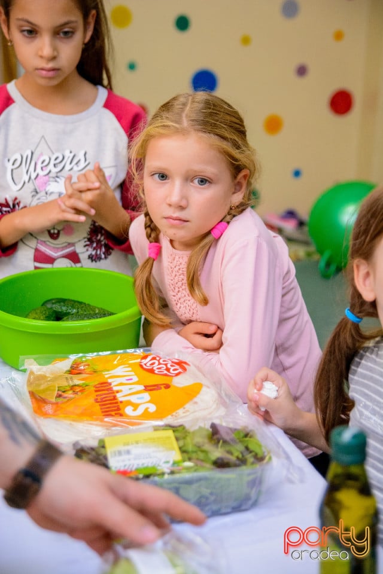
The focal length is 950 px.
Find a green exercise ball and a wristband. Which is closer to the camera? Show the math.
Green exercise ball: at (336, 223), depth ≈ 326.9 cm
Wristband: at (31, 476), depth ≈ 88.9 cm
Comparison: 88.9 < 326.9
Answer: wristband
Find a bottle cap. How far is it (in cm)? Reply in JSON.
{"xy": [347, 445], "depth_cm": 80.6}
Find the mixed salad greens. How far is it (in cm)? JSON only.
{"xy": [195, 451], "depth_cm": 101.9}
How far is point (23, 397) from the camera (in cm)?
115.0
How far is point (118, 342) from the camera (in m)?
1.38
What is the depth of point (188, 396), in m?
1.13
